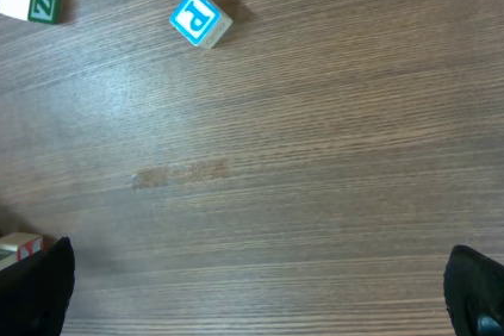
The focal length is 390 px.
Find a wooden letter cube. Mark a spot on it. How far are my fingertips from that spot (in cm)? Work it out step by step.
Where the fingertips would meet: at (258, 263), depth ≈ 9.5 cm
Wooden letter cube: at (200, 20), depth ≈ 27.5 cm
Ahead = object depth − fingertip depth = 27.5 − 9.5 = 18.0 cm
Right of the fingertips ≈ -4.2 cm
Down from the fingertips ≈ -10.7 cm
Straight-line distance = √(ahead² + right² + down²) = √(18.0² + (-4.2)² + (-10.7)²) = 21.4 cm
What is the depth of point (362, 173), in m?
0.290
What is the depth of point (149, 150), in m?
0.328
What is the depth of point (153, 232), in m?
0.336
